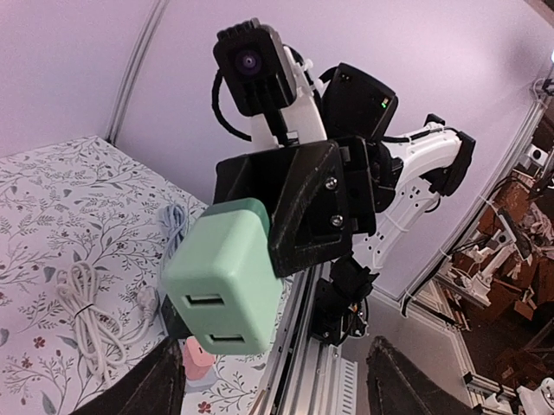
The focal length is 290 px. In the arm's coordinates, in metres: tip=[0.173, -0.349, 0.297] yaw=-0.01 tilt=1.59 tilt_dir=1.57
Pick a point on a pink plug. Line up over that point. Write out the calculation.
Pink plug: pixel (199, 360)
Where the gripper would land: below the picture
Offset right in the picture ≈ 0.016 m
Offset up in the picture ≈ 0.138 m
Picture right, in the arm's axes = (cos(yaw), sin(yaw)) = (cos(-0.01), sin(-0.01)) = (1.000, -0.010)
Picture up, in the arm's axes = (-sin(yaw), cos(yaw)) = (0.010, 1.000)
Move = offset right * picture right + offset up * picture up = 0.016 * (1.000, -0.010) + 0.138 * (0.010, 1.000) = (0.017, 0.138) m
New position = tip + move = (0.173, -0.349) + (0.017, 0.138) = (0.190, -0.211) m
Length of the move = sqrt(0.017^2 + 0.138^2) = 0.139 m
Lined up to begin with (within 0.02 m)? 0.139 >= 0.02, so no
